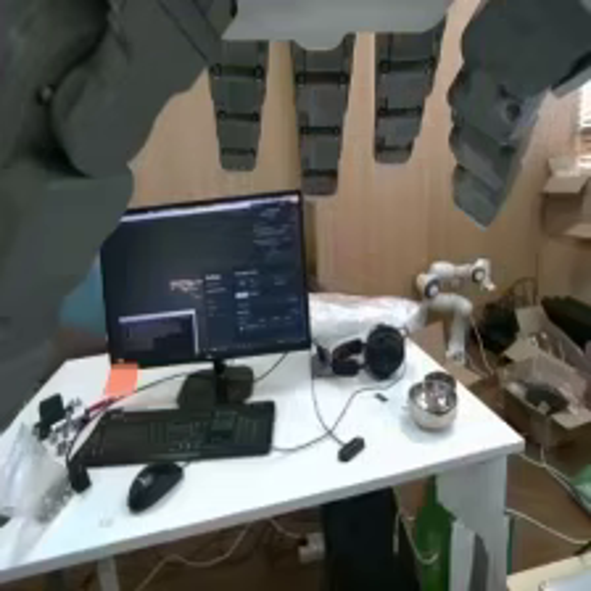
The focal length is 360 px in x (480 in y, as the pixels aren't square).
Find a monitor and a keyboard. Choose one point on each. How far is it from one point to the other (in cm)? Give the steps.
Monitor: pixel (222, 280), depth ≈ 95.6 cm
Keyboard: pixel (120, 439), depth ≈ 82.1 cm
Difference in the image plane ≈ 34.6 cm
Depth difference = 95.6 - 82.1 = 13.5 cm
Total distance = √(difference in the image plane² + depth difference²) = √(34.6² + 13.5²) = 37.1 cm
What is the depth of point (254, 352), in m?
0.971
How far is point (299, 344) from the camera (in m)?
0.976
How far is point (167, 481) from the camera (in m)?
0.686
